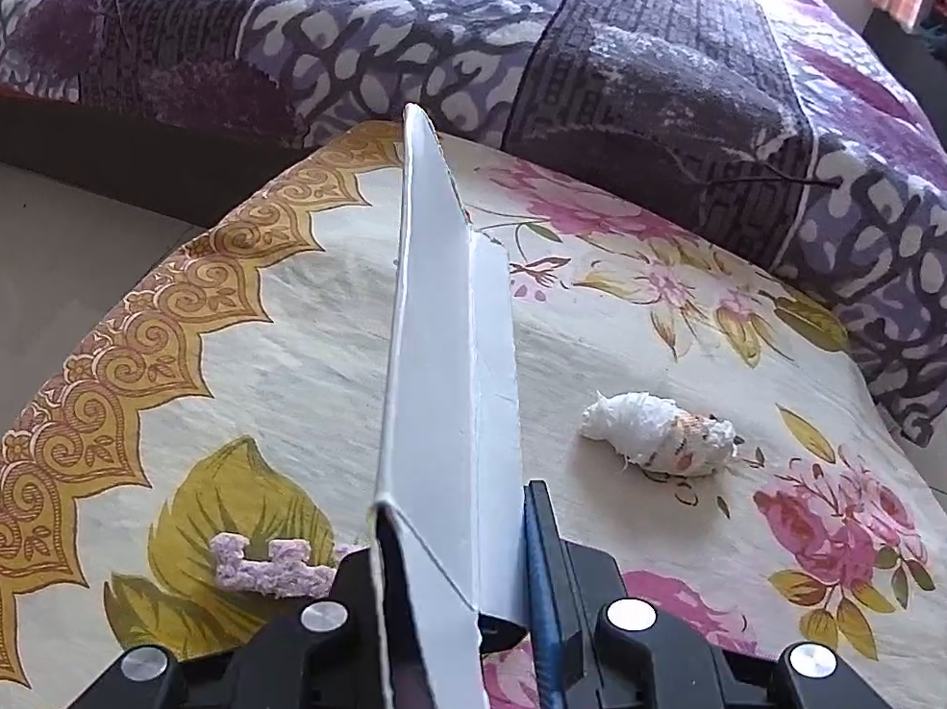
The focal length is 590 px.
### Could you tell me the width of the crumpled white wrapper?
My estimate is 3.9 centimeters.

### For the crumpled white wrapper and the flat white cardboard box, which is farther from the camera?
The more distant is the crumpled white wrapper.

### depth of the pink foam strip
About 23.7 centimeters from the camera.

